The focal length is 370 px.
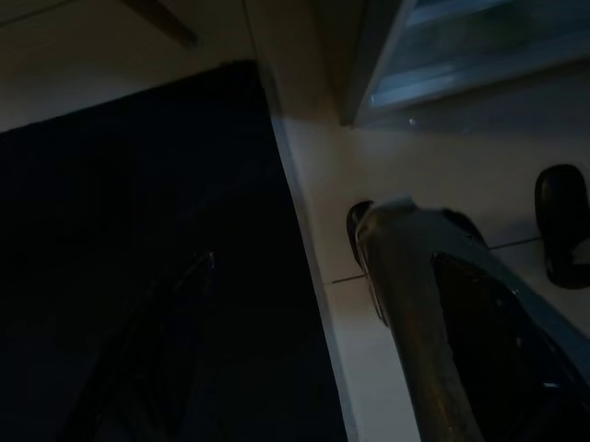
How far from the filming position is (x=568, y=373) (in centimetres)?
6.5

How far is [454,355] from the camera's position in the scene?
0.100 metres

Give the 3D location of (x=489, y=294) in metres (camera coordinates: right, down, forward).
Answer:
(0.044, 0.016, 0.083)

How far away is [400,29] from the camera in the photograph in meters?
0.216

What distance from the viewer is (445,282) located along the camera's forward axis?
0.105m

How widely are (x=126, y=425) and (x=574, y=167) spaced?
65.3 centimetres

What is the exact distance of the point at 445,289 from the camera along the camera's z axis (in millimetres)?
105

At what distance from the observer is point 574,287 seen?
545mm

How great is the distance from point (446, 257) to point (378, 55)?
196 mm

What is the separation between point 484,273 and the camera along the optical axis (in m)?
0.092

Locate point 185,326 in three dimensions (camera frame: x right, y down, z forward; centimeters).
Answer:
(-2.6, 2.5, 8.8)

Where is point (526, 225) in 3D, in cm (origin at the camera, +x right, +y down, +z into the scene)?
(34.5, 0.5, 54.4)

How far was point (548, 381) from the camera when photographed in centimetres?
6.6

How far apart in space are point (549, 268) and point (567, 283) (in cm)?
3.3

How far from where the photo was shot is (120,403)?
6.4 cm

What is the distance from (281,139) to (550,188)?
0.405m
